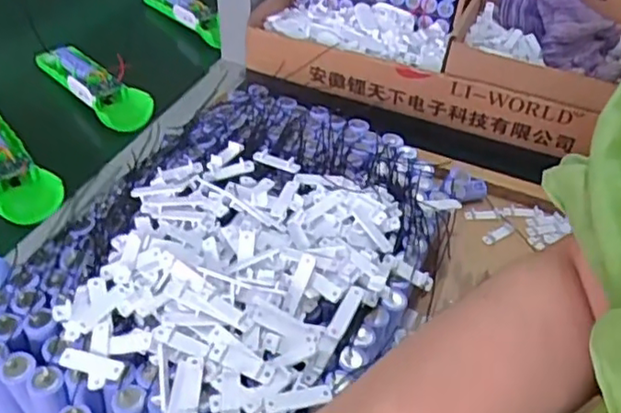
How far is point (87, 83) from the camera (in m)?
0.669
